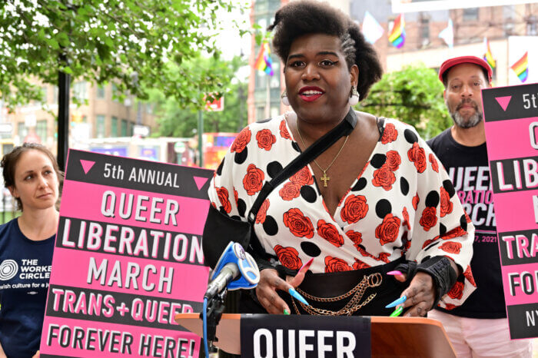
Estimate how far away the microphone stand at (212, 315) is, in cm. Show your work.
Edge pixels: (224, 290), (211, 348)
Physical size ≈ 15.0 cm
Apparent size = sqrt((224 - 211)^2 + (348 - 290)^2) = 59 px
Focal length ≈ 650 px
Distance = focal length * physical size / apparent size = 650 * 15.0 / 59 = 165.3 cm
